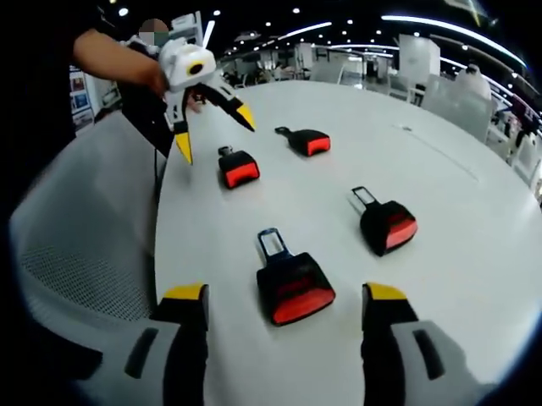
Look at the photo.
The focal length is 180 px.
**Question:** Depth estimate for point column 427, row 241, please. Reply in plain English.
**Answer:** It's roughly 5.7 inches from the lens.

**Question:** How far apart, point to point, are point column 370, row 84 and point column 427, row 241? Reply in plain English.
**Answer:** I'd say 237.3 inches.

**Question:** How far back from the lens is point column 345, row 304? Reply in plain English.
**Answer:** Approximately 4.8 inches.

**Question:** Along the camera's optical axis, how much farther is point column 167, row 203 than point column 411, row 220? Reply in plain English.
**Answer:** Around 4.3 inches deeper.

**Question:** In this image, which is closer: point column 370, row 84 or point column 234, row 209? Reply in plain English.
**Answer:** Point column 234, row 209 is closer to the camera.

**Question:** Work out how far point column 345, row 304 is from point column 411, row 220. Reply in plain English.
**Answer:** It comes to 3.9 inches.

